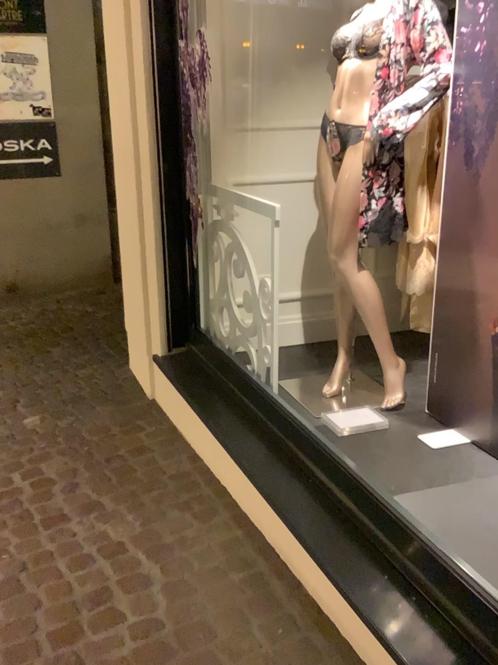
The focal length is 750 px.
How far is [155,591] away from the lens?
2195 millimetres

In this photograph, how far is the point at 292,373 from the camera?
3931 mm

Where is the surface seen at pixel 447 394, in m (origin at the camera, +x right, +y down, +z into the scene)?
(0.71, 0.22, 2.68)

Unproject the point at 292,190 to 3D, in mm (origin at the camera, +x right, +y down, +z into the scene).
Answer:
(201, -651, 3410)

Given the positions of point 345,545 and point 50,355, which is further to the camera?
point 50,355

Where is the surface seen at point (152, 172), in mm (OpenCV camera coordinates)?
(-429, -707, 3302)

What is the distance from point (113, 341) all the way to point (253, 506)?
231cm

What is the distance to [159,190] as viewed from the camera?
3.33m

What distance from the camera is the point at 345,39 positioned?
2.66 m

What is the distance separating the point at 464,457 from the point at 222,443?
958 mm

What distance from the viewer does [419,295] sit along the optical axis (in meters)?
3.41

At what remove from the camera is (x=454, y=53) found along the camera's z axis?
249 cm

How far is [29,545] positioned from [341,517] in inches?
42.5

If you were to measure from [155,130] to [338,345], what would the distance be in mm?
1239

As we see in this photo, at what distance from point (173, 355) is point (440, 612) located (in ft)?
6.37

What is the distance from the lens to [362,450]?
298cm

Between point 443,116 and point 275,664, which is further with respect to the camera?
point 443,116

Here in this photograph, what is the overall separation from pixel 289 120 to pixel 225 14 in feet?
1.71

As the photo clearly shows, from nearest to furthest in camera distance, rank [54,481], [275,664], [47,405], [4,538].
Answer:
[275,664]
[4,538]
[54,481]
[47,405]

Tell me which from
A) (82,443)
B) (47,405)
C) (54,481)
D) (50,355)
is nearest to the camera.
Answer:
(54,481)

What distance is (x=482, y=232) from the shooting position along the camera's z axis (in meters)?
2.42

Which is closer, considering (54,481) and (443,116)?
(443,116)

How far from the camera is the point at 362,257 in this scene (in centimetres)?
341
